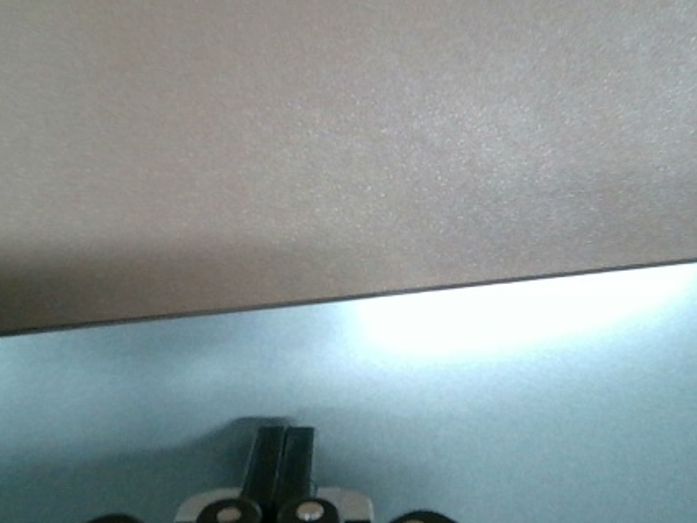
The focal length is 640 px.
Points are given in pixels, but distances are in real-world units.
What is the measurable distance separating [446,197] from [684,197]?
74 mm

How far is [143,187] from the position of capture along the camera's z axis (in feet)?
0.57

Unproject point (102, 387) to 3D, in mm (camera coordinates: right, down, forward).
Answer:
(-67, 34, 172)

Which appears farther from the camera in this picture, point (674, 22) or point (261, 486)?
point (674, 22)

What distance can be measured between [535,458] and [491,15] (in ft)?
0.43

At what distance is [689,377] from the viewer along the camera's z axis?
19.5 cm

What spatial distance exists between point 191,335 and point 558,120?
12.3 centimetres

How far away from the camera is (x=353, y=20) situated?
0.18 m

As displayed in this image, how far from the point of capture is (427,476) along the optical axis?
0.18 metres

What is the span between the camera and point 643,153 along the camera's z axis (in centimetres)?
19.3

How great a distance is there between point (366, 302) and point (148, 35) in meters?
0.10

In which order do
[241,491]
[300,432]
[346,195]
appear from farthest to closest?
[346,195]
[300,432]
[241,491]

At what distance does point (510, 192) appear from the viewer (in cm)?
18.8

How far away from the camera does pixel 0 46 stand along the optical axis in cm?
16.7

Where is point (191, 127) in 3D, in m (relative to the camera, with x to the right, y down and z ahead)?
(-0.044, -0.038, 0.175)

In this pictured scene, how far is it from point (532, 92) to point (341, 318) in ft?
0.28

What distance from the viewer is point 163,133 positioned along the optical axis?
174mm

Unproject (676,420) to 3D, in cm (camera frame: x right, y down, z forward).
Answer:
(9.8, 4.7, 19.5)

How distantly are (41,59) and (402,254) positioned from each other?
115 mm

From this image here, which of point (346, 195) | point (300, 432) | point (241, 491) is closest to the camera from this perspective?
point (241, 491)

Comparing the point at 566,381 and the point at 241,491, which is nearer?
the point at 241,491

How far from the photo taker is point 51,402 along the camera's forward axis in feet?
0.56
